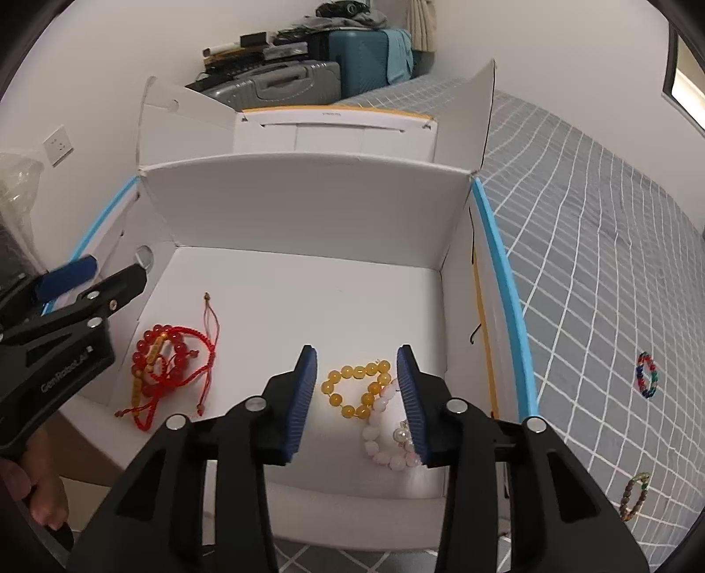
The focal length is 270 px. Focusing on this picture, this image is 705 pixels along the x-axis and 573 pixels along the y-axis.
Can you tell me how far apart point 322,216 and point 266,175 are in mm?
66

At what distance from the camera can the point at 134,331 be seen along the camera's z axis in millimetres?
224

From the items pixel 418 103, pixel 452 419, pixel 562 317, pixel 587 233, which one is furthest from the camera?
pixel 418 103

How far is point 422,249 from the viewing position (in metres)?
0.264

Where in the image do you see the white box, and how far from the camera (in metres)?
[308,211], 0.243 metres

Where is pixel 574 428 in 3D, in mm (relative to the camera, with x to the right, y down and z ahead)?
(210, 139, 176)

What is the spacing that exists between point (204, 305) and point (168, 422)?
0.220 m

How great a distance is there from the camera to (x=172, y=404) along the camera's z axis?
0.188m

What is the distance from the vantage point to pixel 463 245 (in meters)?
0.209

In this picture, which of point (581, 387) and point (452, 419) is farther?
point (581, 387)

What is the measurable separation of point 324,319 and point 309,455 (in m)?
0.122

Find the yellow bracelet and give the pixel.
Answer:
(357,388)

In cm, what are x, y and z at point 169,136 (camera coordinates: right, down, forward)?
(-23.5, -18.5, 23.4)

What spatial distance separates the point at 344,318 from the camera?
25.0 cm

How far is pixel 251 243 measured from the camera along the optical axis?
0.284 m

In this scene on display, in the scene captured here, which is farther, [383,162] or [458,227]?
[458,227]

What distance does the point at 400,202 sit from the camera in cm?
22.4

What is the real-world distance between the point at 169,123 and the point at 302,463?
0.391 meters

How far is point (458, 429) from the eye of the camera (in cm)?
6.7
